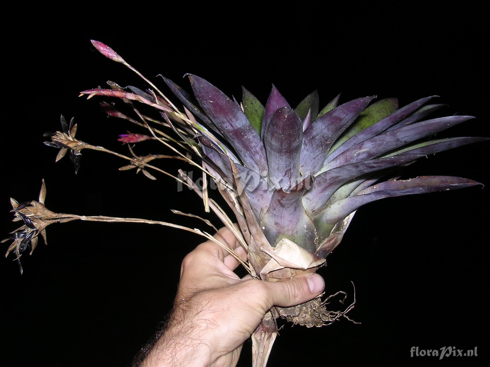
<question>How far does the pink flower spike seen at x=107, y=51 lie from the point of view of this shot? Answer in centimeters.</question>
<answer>Approximately 31.4 cm.</answer>
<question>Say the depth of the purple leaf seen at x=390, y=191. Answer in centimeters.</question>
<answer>Approximately 35.8 cm.</answer>
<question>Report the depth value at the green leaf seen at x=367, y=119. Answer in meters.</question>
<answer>Approximately 0.405 m.</answer>
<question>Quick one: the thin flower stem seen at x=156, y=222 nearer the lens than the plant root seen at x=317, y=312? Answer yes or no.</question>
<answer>Yes.</answer>
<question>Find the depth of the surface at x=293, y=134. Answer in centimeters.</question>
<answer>Approximately 31.3 cm.</answer>
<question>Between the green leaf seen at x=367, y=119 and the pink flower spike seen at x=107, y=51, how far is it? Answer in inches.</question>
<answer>Approximately 10.8 in.</answer>
